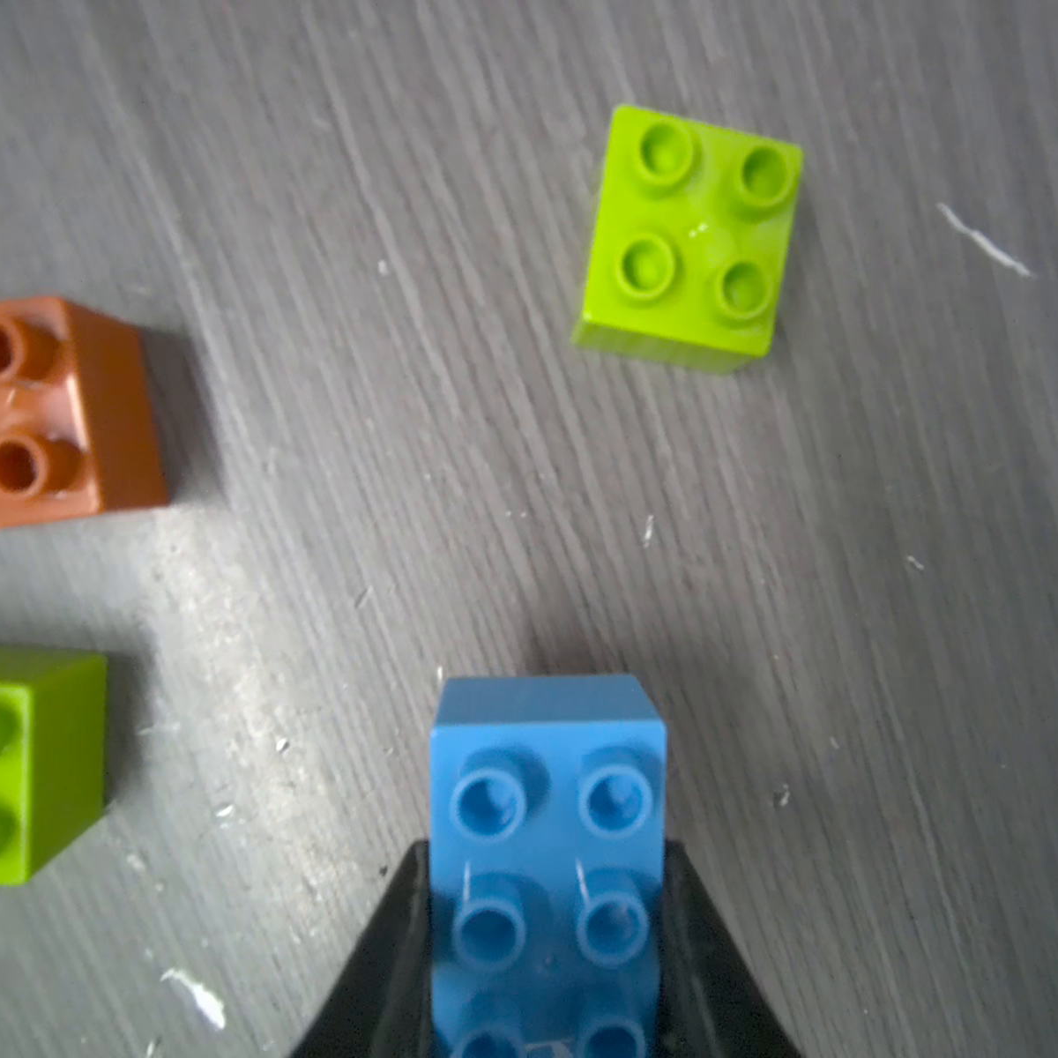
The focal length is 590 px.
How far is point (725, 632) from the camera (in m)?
0.121
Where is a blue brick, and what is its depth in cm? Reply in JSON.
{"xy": [545, 747], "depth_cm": 7.4}
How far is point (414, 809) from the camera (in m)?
0.119
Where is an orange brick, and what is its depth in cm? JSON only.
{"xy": [3, 394], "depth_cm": 9.1}
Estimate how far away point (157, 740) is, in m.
0.115
